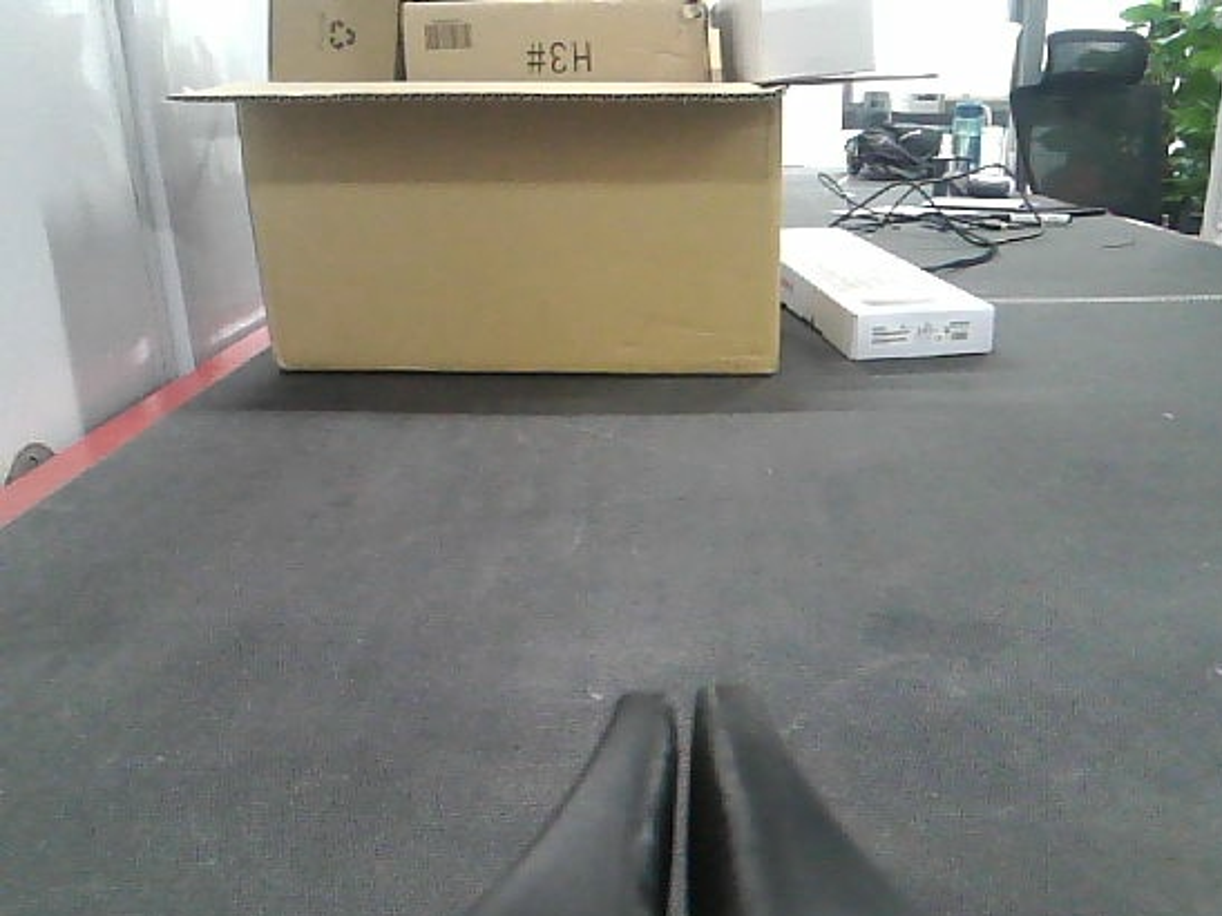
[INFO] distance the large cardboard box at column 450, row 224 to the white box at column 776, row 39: 12 in
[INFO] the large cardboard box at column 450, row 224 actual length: 17 in
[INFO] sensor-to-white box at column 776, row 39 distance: 32 in
